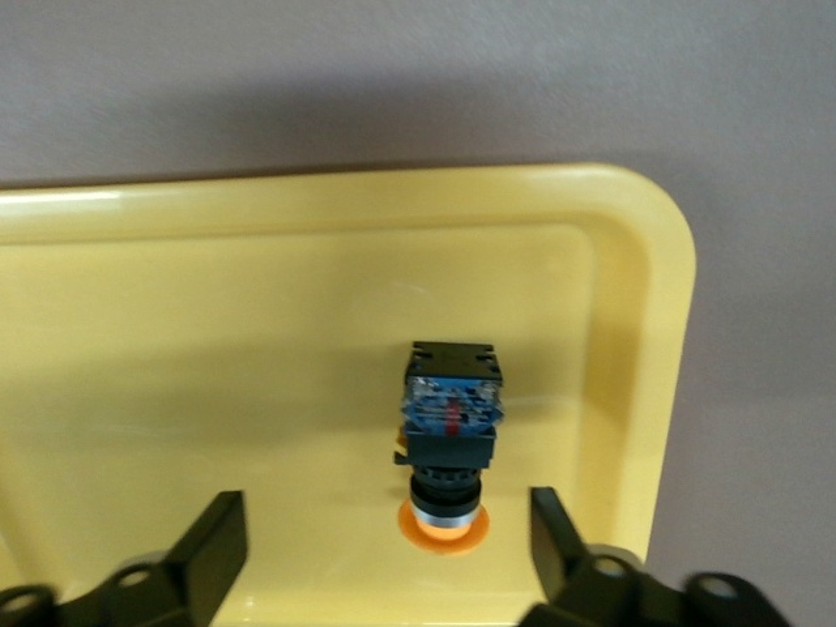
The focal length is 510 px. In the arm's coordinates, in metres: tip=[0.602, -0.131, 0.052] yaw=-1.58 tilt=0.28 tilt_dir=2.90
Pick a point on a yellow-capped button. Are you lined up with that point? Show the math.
Yellow-capped button: at (447, 444)
Where the gripper would land: (397, 442)
Error right in the image ≈ 0.019 m
Error up in the image ≈ 0.005 m
Image right, in the arm's axes = (cos(yaw), sin(yaw)) = (cos(-1.58), sin(-1.58)) = (-0.009, -1.000)
Image up, in the arm's axes = (-sin(yaw), cos(yaw)) = (1.000, -0.009)
Move = error right · image right + error up · image up = 0.019 · (-0.009, -1.000) + 0.005 · (1.000, -0.009) = (0.005, -0.019) m
Goal = tip + move = (0.602, -0.131) + (0.005, -0.019) = (0.607, -0.150) m
Distance to move = √(0.005² + (-0.019)²) = 0.01965 m
Lined up (within 0.02 m)? 0.01965 < 0.02, so yes
